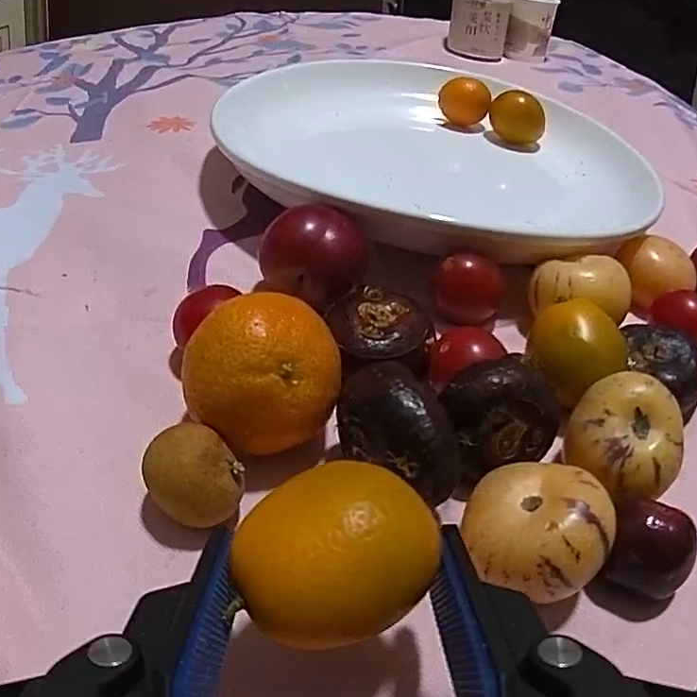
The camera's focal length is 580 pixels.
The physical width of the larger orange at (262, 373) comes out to 45 mm.
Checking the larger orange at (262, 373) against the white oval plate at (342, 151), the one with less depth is the larger orange.
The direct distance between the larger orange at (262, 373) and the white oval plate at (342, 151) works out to 214 mm.
